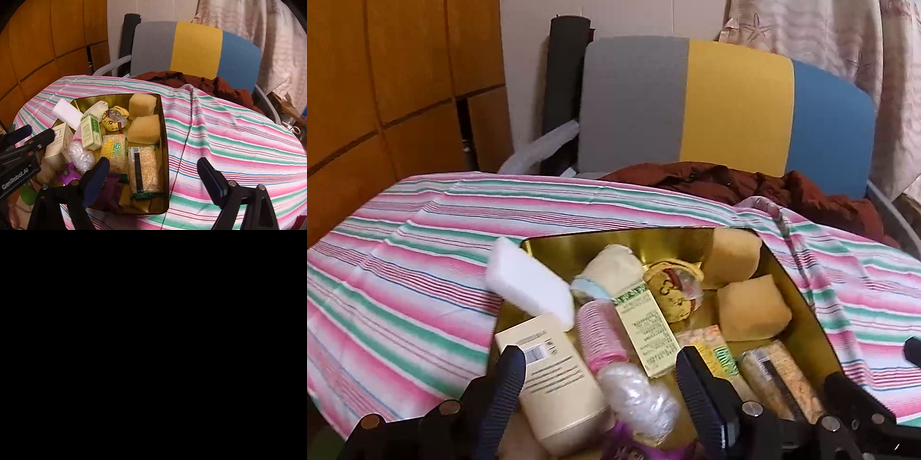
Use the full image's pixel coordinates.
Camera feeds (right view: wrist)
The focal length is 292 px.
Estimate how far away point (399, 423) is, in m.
0.063
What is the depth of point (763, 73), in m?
0.683
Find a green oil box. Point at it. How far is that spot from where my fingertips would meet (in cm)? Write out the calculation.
Where the fingertips would meet: pixel (600, 348), depth: about 13.1 cm
Green oil box: pixel (644, 327), depth: about 21.5 cm
Ahead = object depth - fingertip depth = 21.5 - 13.1 = 8.4 cm
Right of the fingertips: about 3.4 cm
Down from the fingertips: about 0.7 cm
Distance = sqrt(ahead^2 + right^2 + down^2) = sqrt(8.4^2 + 3.4^2 + 0.7^2) = 9.1 cm
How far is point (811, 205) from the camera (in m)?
0.579
